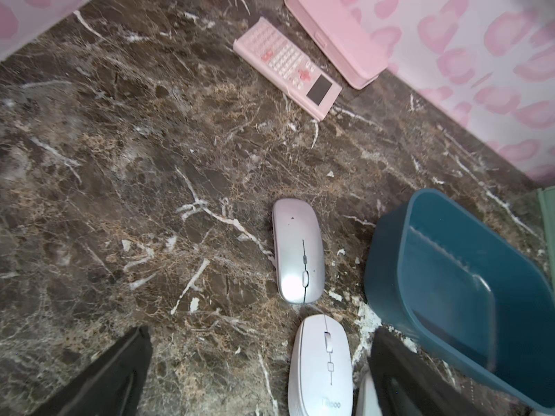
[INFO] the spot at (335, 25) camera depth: 39.9 centimetres
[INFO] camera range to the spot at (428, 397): 7.0 centimetres
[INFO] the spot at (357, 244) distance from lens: 31.5 centimetres
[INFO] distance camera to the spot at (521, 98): 46.8 centimetres
